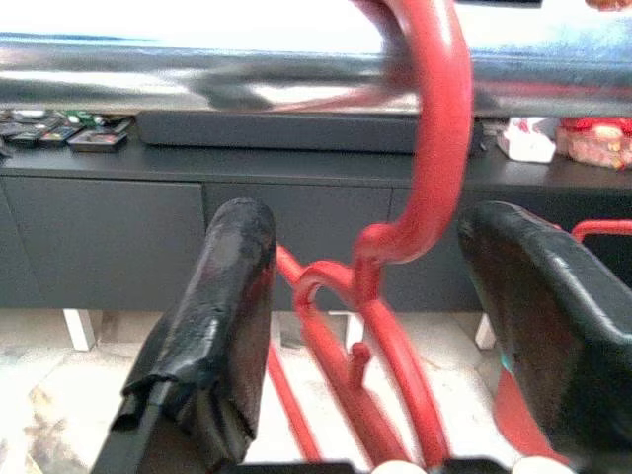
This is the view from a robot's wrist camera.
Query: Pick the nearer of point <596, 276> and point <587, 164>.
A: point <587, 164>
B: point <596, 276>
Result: B: point <596, 276>
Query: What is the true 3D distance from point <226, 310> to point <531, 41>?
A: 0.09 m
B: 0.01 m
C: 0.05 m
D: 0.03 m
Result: A: 0.09 m
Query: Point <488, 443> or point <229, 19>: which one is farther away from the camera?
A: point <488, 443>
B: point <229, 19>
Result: A: point <488, 443>
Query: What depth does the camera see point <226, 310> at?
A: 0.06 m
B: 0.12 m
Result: A: 0.06 m
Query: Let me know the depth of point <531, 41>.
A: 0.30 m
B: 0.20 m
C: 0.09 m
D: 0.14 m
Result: C: 0.09 m
